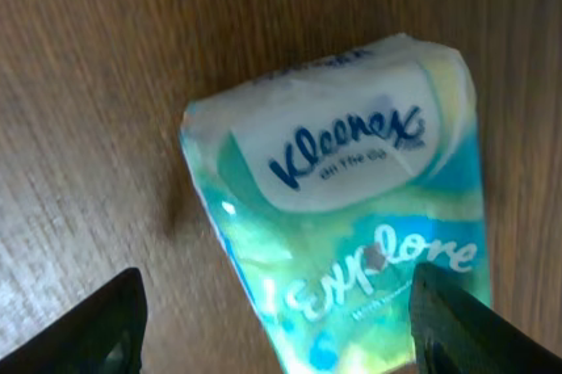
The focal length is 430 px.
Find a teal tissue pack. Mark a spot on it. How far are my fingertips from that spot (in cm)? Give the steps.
Where the fingertips would meet: at (276, 289), depth ≈ 9.5 cm
Teal tissue pack: at (330, 148), depth ≈ 7.4 cm
Ahead = object depth − fingertip depth = 7.4 − 9.5 = -2.1 cm
Right of the fingertips ≈ 0.9 cm
Down from the fingertips ≈ -3.2 cm
Straight-line distance = √(ahead² + right² + down²) = √((-2.1)² + 0.9² + (-3.2)²) = 3.9 cm
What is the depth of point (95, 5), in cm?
8.6
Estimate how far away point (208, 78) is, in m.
0.095
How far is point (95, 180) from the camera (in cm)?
9.8
